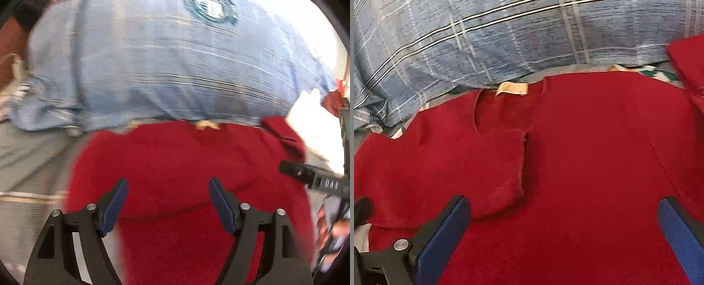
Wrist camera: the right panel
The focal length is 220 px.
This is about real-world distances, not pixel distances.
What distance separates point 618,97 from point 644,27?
0.110 meters

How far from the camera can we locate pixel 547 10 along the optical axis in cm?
23.4

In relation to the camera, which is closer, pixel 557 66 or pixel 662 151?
pixel 662 151

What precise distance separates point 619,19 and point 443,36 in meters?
0.237

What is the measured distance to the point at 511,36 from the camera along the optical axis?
0.872ft

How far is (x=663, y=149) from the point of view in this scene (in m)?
0.154

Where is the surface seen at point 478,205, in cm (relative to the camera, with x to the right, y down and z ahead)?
(-4.5, 5.5, 18.5)

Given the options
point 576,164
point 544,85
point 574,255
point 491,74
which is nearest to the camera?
point 574,255

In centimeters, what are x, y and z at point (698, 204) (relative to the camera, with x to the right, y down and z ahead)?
(10.6, 4.2, 10.8)

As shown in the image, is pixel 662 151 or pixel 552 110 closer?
pixel 662 151

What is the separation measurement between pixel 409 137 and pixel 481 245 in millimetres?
212

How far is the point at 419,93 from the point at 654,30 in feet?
1.268

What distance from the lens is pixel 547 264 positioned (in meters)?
0.143

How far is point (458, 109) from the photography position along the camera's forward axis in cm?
30.2

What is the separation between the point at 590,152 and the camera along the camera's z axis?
0.182 metres

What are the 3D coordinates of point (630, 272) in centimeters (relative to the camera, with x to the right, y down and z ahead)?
(6.2, 8.6, 11.7)

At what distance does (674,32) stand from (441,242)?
1.025 ft

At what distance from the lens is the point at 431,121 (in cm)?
30.8

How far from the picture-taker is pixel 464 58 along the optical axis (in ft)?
0.981

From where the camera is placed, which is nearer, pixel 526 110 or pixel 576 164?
pixel 576 164

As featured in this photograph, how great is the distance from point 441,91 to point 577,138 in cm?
26.1

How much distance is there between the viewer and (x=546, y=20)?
0.797 ft

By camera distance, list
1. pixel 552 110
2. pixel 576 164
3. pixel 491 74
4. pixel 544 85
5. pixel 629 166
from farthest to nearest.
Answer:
1. pixel 491 74
2. pixel 544 85
3. pixel 552 110
4. pixel 576 164
5. pixel 629 166
